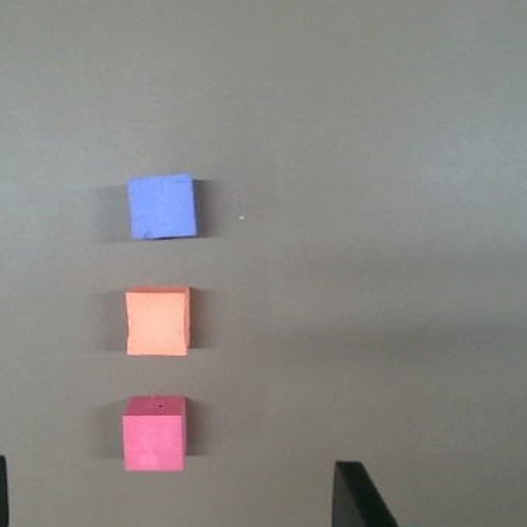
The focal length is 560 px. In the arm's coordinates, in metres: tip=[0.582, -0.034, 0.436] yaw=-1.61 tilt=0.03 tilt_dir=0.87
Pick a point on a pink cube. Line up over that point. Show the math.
Pink cube: pixel (154, 419)
Going straight down, the gripper lands at: (205, 311)
Gap right in the image ≈ -0.051 m
Gap up in the image ≈ -0.102 m
Image right, in the arm's axes = (cos(yaw), sin(yaw)) = (cos(-1.61), sin(-1.61)) = (-0.039, -0.999)
Image up, in the arm's axes = (-sin(yaw), cos(yaw)) = (0.999, -0.039)
Move = gap right × image right + gap up × image up = -0.051 × (-0.039, -0.999) + (-0.102) × (0.999, -0.039) = (-0.100, 0.055) m
Goal = tip + move = (0.582, -0.034) + (-0.100, 0.055) = (0.482, 0.021) m
Length of the move = √((-0.100)² + 0.055²) = 0.114 m
Lined up before moving (within 0.02 m)? 0.114 ≥ 0.02, so no
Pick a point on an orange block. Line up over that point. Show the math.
Orange block: pixel (159, 309)
Going straight down, the gripper lands at: (205, 311)
Gap right in the image ≈ -0.043 m
Gap up in the image ≈ 0.010 m
Image right, in the arm's axes = (cos(yaw), sin(yaw)) = (cos(-1.61), sin(-1.61)) = (-0.039, -0.999)
Image up, in the arm's axes = (-sin(yaw), cos(yaw)) = (0.999, -0.039)
Move = gap right × image right + gap up × image up = -0.043 × (-0.039, -0.999) + 0.010 × (0.999, -0.039) = (0.012, 0.043) m
Goal = tip + move = (0.582, -0.034) + (0.012, 0.043) = (0.594, 0.009) m
Length of the move = √(0.012² + 0.043²) = 0.045 m
Lined up before moving (within 0.02 m)? 0.045 ≥ 0.02, so no
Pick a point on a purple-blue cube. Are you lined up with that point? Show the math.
Purple-blue cube: pixel (162, 202)
Going straight down, the gripper lands at: (205, 311)
Gap right in the image ≈ -0.037 m
Gap up in the image ≈ 0.114 m
Image right, in the arm's axes = (cos(yaw), sin(yaw)) = (cos(-1.61), sin(-1.61)) = (-0.039, -0.999)
Image up, in the arm's axes = (-sin(yaw), cos(yaw)) = (0.999, -0.039)
Move = gap right × image right + gap up × image up = -0.037 × (-0.039, -0.999) + 0.114 × (0.999, -0.039) = (0.115, 0.033) m
Goal = tip + move = (0.582, -0.034) + (0.115, 0.033) = (0.697, -0.001) m
Length of the move = √(0.115² + 0.033²) = 0.120 m
Lined up (within 0.02 m)? 0.120 ≥ 0.02, so no
